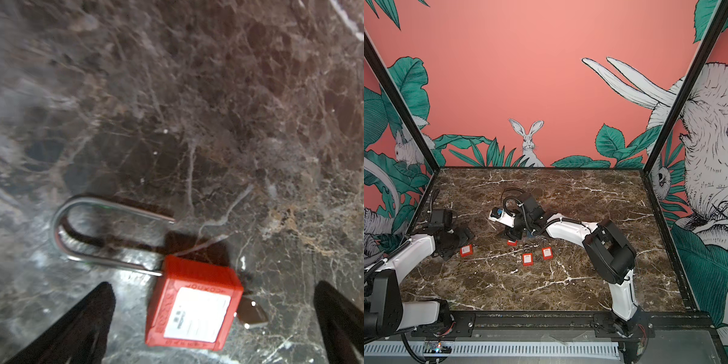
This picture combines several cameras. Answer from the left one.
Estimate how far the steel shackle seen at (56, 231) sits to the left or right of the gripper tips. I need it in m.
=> My estimate is 0.077 m left.
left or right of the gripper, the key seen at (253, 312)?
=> Right, judging by the image.
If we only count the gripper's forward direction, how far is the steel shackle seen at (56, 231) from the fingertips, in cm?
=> I'd say 2.0 cm.
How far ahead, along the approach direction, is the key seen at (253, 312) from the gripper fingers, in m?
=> That'd be 0.022 m.
